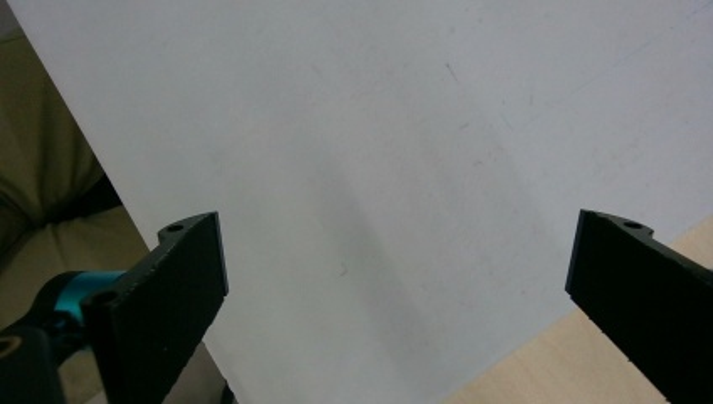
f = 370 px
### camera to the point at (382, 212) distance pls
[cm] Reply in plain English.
Approximately 24.6 cm.

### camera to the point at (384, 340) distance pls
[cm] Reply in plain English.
Approximately 23.9 cm.

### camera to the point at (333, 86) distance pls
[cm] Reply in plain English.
Approximately 25.4 cm.

